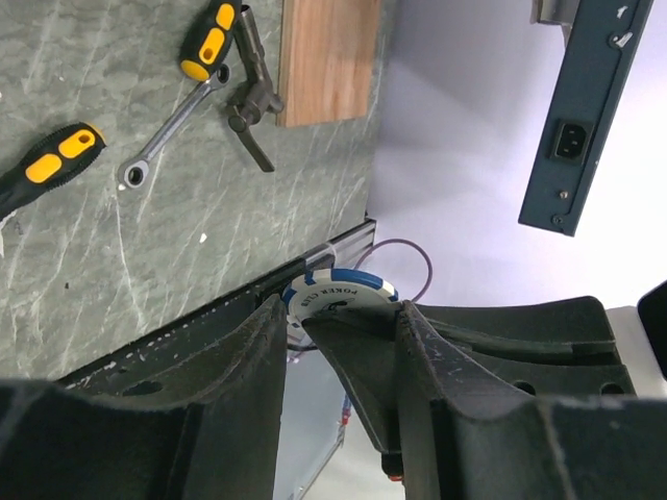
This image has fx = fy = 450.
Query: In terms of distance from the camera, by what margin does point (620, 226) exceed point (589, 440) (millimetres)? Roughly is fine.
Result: 658
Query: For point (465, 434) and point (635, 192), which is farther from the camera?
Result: point (635, 192)
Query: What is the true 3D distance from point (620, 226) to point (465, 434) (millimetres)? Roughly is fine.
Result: 785
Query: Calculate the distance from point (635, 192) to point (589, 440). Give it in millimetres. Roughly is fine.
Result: 787
